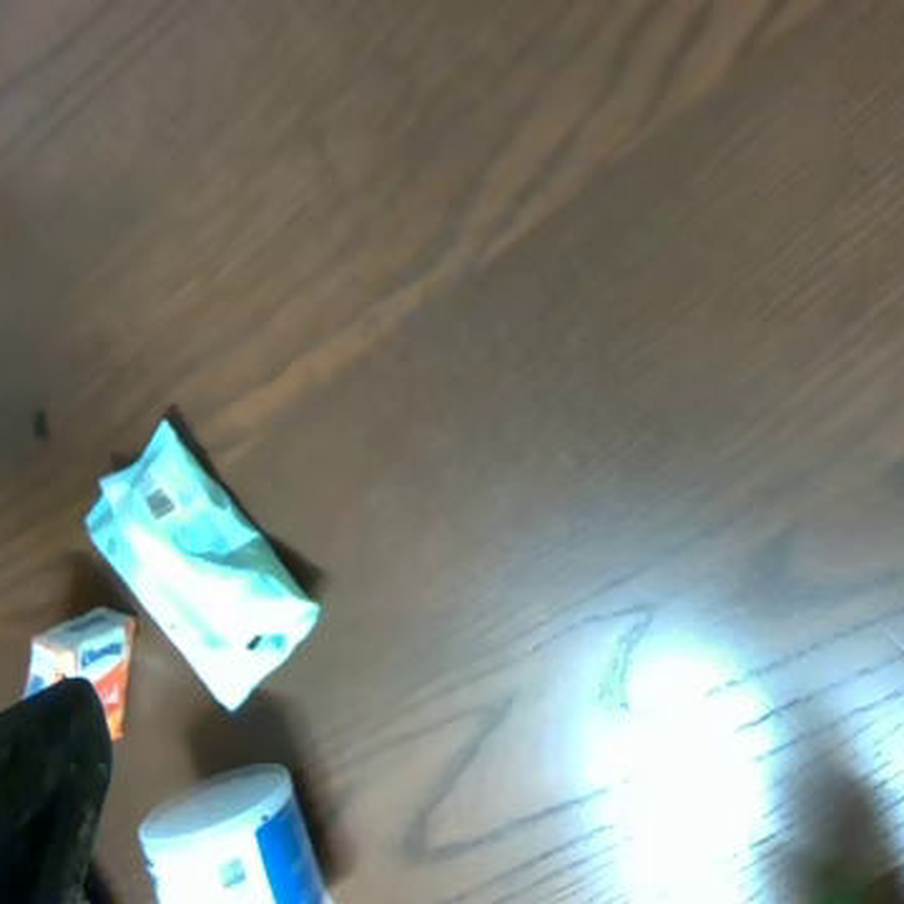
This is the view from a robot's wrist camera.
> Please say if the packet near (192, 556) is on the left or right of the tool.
Left.
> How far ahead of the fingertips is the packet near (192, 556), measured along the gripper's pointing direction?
10.9 inches.
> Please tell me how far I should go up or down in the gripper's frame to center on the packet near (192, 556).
Down by 5.8 inches.
